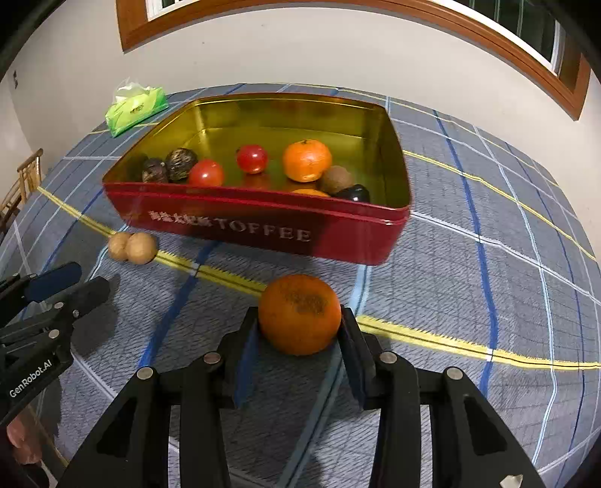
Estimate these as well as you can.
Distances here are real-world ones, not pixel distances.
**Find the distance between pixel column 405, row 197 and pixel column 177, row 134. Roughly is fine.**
Taking depth into account, pixel column 405, row 197 and pixel column 177, row 134 are 10in apart.

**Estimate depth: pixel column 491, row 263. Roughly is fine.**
The photo places pixel column 491, row 263 at a depth of 6in.

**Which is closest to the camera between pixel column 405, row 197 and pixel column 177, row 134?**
Comparing pixel column 405, row 197 and pixel column 177, row 134, the smaller distance from the camera belongs to pixel column 405, row 197.

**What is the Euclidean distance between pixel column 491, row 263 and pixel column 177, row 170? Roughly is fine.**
The actual distance between pixel column 491, row 263 and pixel column 177, row 170 is close to 12in.

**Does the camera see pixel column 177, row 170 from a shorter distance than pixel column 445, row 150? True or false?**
true

